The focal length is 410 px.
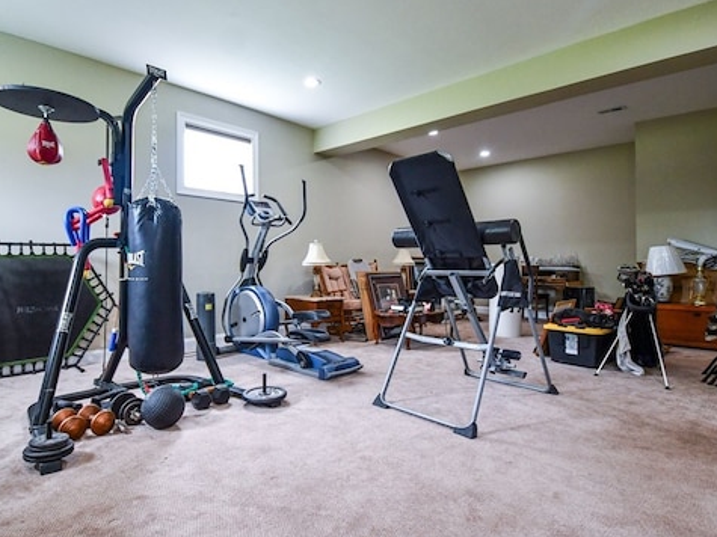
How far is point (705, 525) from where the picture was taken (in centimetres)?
154

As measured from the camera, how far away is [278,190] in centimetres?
564

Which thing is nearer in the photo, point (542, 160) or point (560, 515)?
point (560, 515)

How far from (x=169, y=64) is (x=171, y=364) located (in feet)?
10.6

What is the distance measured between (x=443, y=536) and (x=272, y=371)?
2497 millimetres

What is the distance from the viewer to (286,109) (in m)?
5.32

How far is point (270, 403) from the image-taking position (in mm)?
2679

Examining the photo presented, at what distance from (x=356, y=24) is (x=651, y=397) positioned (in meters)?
3.73

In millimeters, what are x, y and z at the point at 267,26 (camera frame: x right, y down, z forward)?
(-793, -2099, 3443)

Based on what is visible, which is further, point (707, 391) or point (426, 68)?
point (426, 68)

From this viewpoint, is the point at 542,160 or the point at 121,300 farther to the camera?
the point at 542,160

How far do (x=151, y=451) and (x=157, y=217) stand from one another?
126 centimetres

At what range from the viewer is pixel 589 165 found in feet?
24.8

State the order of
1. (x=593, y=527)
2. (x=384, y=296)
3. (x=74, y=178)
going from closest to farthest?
1. (x=593, y=527)
2. (x=74, y=178)
3. (x=384, y=296)

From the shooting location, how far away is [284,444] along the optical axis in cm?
215

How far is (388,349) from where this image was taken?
188 inches

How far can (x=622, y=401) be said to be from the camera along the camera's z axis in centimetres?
297

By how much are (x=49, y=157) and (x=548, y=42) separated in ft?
14.2

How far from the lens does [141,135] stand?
427cm

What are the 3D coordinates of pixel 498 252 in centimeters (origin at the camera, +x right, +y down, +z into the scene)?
(296, -35, 887)

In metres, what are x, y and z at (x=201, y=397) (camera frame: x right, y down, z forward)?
(-1.02, 0.83, 2.61)

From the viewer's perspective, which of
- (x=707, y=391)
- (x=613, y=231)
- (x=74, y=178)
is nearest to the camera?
(x=707, y=391)

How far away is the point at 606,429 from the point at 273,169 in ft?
15.4
